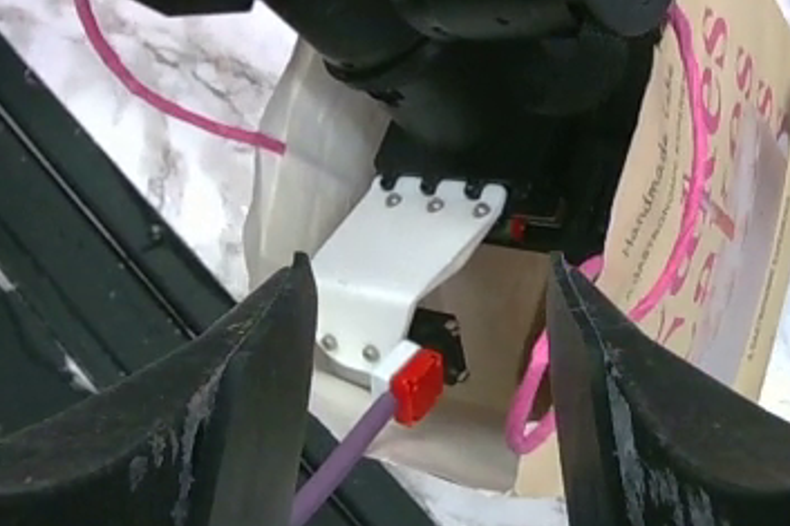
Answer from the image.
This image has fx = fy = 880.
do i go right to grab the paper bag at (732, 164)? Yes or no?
yes
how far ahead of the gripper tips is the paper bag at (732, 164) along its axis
13 centimetres
